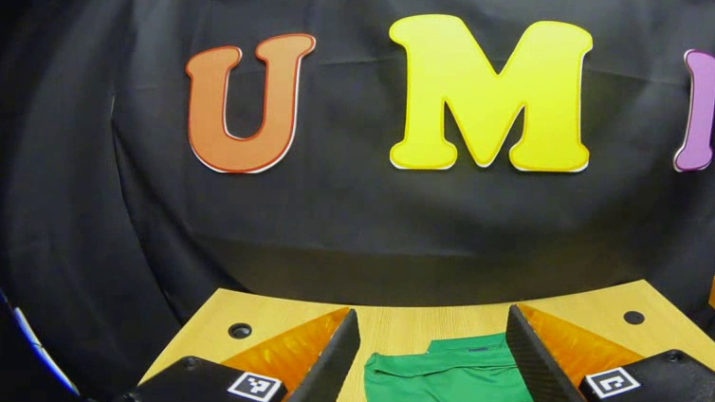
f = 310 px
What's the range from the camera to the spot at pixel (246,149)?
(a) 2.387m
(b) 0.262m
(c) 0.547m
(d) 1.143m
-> c
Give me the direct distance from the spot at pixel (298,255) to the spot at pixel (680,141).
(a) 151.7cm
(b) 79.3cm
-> b
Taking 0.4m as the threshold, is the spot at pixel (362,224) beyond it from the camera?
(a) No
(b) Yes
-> b
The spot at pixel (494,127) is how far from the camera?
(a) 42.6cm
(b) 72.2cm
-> a
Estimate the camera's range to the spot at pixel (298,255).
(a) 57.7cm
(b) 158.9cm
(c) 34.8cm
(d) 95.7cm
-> a
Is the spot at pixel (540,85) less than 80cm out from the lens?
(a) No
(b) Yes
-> b
